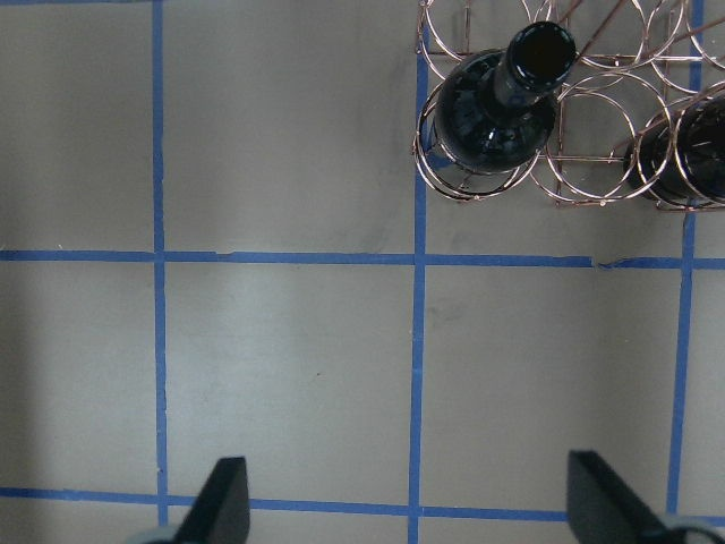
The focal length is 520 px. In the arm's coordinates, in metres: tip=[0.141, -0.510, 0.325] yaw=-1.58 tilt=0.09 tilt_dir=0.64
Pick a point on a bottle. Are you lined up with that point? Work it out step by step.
Bottle: pixel (494, 118)
Where the gripper would land: (399, 328)
Offset right in the picture ≈ 0.053 m
Offset up in the picture ≈ 0.139 m
Picture right, in the arm's axes = (cos(yaw), sin(yaw)) = (cos(-1.58), sin(-1.58)) = (-0.009, -1.000)
Picture up, in the arm's axes = (-sin(yaw), cos(yaw)) = (1.000, -0.009)
Move = offset right × picture right + offset up × picture up = 0.053 × (-0.009, -1.000) + 0.139 × (1.000, -0.009) = (0.139, -0.054) m
Goal = tip + move = (0.141, -0.510) + (0.139, -0.054) = (0.280, -0.564) m
Distance to move = √(0.139² + (-0.054)²) = 0.149 m
Lined up (within 0.02 m)? 0.149 ≥ 0.02, so no
